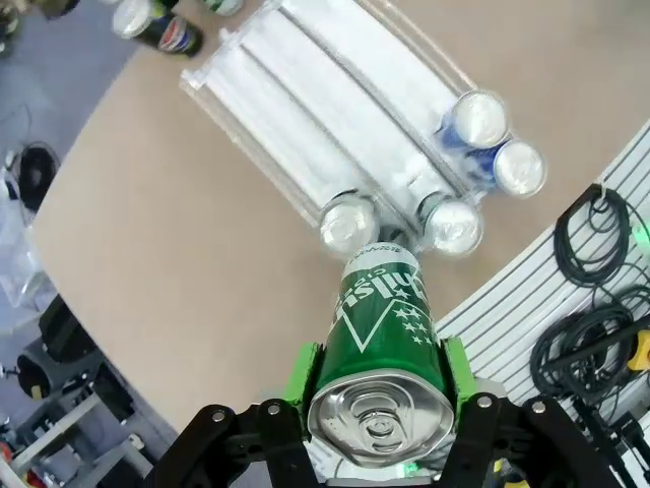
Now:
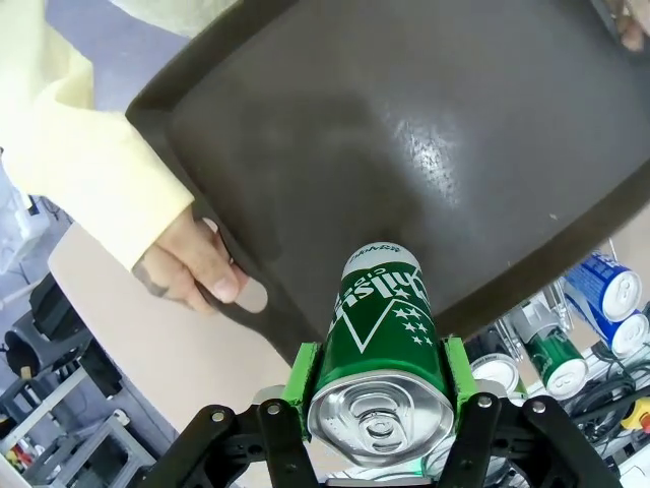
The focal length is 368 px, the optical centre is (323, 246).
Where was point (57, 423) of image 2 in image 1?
[78, 456]
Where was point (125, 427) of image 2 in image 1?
[140, 451]
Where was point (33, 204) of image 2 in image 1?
hidden
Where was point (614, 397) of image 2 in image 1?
[608, 330]
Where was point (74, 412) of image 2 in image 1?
[92, 442]
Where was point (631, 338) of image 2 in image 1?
[525, 170]
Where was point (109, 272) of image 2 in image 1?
[71, 232]
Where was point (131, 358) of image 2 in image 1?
[92, 314]
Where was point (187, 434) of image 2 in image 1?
on the gripper
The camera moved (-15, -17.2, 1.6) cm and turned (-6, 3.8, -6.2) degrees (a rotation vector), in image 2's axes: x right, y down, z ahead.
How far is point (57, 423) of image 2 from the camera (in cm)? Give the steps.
In image 1: (78, 456)
Lens distortion: too large to triangulate
Depth by eye ≈ 205.8 cm
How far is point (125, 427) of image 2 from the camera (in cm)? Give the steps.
In image 1: (140, 451)
Lens distortion: too large to triangulate
Depth by eye ≈ 184.7 cm
